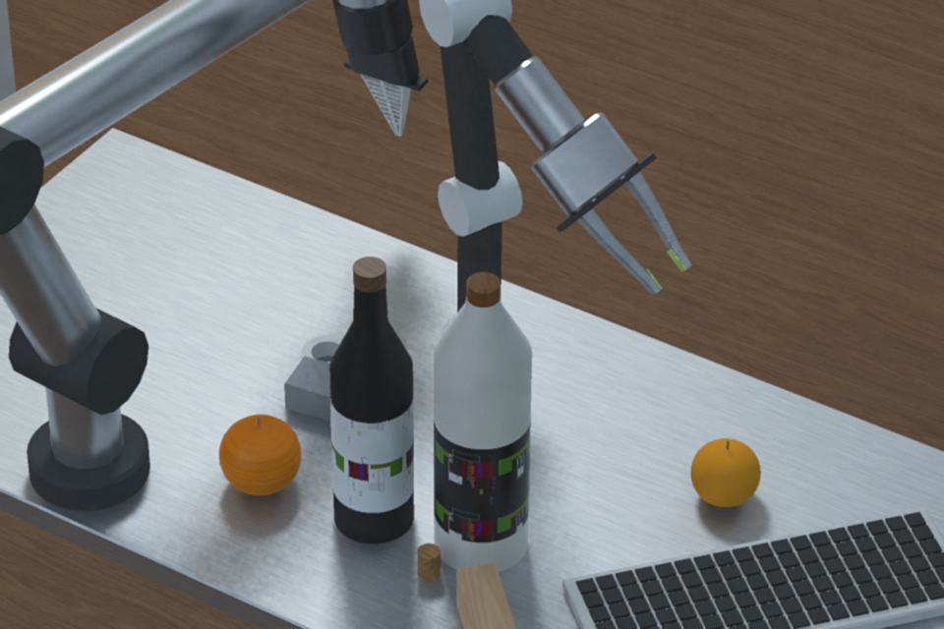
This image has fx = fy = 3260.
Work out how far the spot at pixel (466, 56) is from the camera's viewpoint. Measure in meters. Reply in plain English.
Looks like 3.04 meters.

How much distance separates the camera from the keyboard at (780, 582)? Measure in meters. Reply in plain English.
It's roughly 2.99 meters from the lens.

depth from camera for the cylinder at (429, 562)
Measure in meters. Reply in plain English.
Somewhere near 2.99 meters.

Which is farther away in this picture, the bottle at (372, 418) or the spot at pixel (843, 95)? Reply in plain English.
That would be the spot at pixel (843, 95).

